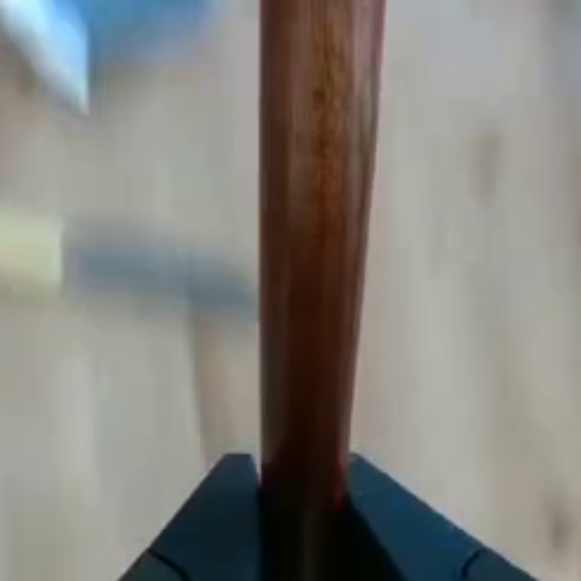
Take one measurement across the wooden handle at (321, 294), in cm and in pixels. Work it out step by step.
Physical size ≈ 1.1 cm
Edges: (262, 294), (361, 294)
Size in pixels = 361 - 262 = 99 px
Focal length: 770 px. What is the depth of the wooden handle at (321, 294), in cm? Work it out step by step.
Depth = focal length × physical size / size in pixels = 770 × 1.1 / 99 = 8.6 cm
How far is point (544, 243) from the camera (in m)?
0.300
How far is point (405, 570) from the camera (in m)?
0.073
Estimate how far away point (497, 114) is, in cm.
30.7
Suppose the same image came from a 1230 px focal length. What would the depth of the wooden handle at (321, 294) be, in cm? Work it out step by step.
Depth = focal length × physical size / size in pixels = 1230 × 1.1 / 99 = 13.7 cm
